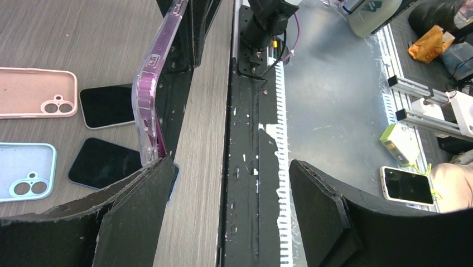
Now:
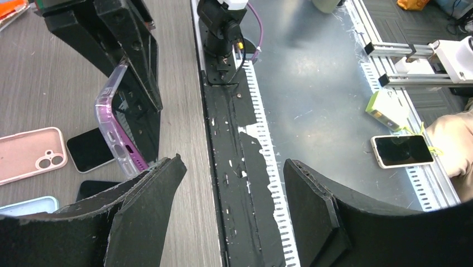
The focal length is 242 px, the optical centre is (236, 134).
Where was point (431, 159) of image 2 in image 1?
[431, 201]
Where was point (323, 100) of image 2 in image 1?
[342, 119]
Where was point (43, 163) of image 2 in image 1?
[49, 107]
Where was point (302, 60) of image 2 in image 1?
[330, 74]
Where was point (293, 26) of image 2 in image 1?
[327, 40]
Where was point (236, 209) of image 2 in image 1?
[241, 206]
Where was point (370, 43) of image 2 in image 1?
[395, 76]
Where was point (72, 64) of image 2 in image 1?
[103, 14]
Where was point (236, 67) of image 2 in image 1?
[268, 64]
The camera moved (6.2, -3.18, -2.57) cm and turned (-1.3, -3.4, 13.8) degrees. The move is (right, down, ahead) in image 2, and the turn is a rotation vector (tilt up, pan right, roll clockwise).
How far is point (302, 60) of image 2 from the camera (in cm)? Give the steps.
In image 1: (330, 74)
Lens distortion: small
With the camera's turn undone = (330, 74) rotated by (1.3, 3.4, -13.8) degrees = (329, 44)
Disparity in x = 329 − 302 = 27 px
Pixels from centre = 329 − 236 = 93 px
Depth = (focal length × move right − pixels from centre × move ahead) / disparity = (242 × 6.2 − 93 × (-2.57)) / 27 = (1500.4 − (-239.01)) / 27 = 1739.41 / 27 = 64.4 cm
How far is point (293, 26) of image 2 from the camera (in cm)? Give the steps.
In image 1: (327, 40)
Lens distortion: small
With the camera's turn undone = (327, 40) rotated by (1.3, 3.4, -13.8) degrees = (318, 10)
Disparity in x = 318 − 293 = 25 px
Pixels from centre = 318 − 236 = 82 px
Depth = (focal length × move right − pixels from centre × move ahead) / disparity = (242 × 6.2 − 82 × (-2.57)) / 25 = (1500.4 − (-210.74)) / 25 = 1711.14 / 25 = 68.4 cm
